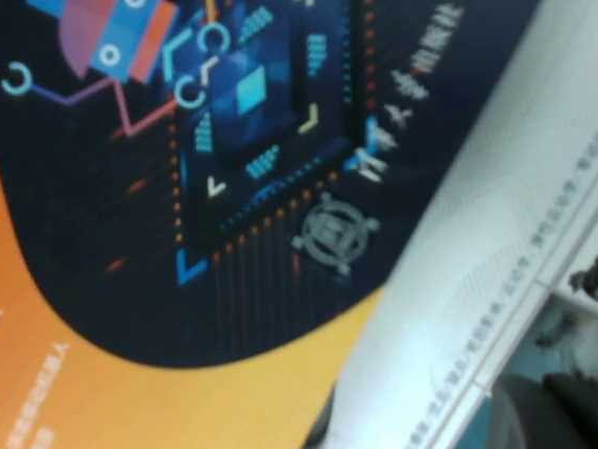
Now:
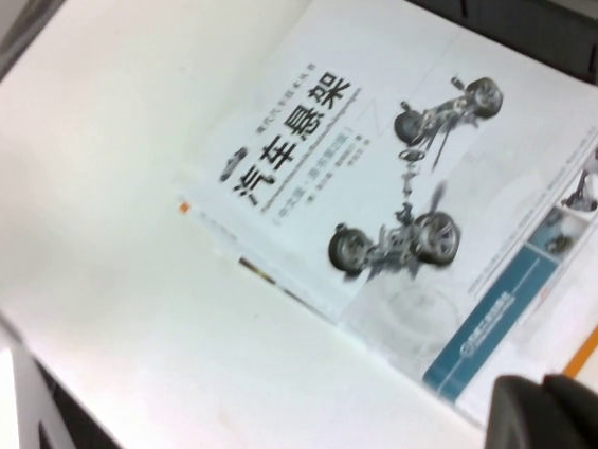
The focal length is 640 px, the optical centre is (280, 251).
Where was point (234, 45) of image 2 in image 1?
out of view
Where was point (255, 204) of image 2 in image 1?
out of view
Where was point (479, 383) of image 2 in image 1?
out of view
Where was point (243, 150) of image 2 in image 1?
out of view
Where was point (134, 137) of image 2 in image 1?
out of view
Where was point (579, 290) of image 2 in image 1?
out of view
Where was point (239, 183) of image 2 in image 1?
out of view
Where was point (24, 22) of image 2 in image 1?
out of view
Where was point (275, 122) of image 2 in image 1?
out of view
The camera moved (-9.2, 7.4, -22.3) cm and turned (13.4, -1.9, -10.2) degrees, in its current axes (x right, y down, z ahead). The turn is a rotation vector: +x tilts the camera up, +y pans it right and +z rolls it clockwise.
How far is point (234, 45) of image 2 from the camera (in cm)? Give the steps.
Match in image 1: out of view, so can't triangulate
Estimated depth: about 50.4 cm
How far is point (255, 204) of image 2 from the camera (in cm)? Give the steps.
Match in image 1: out of view, so can't triangulate
Estimated depth: about 41.3 cm
